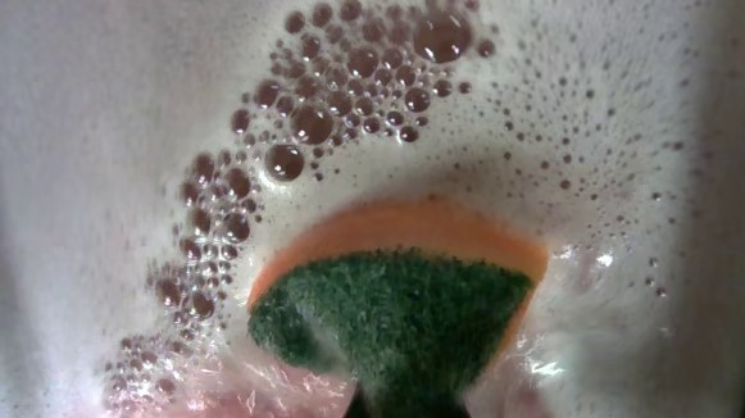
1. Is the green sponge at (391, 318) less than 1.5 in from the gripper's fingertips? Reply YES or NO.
YES
